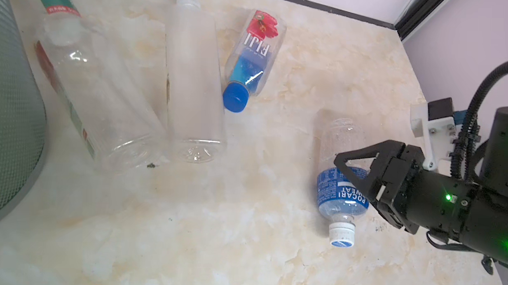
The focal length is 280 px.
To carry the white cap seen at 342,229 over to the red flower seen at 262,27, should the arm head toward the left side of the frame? yes
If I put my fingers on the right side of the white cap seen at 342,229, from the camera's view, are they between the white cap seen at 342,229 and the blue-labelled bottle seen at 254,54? no
